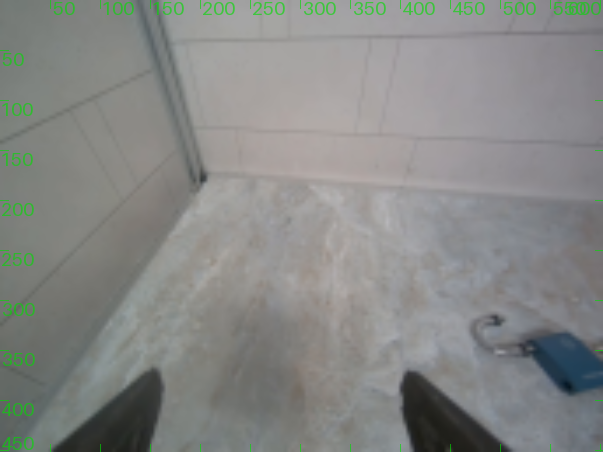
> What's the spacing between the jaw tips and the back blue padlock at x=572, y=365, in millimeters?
Around 293 millimetres to the back blue padlock at x=572, y=365.
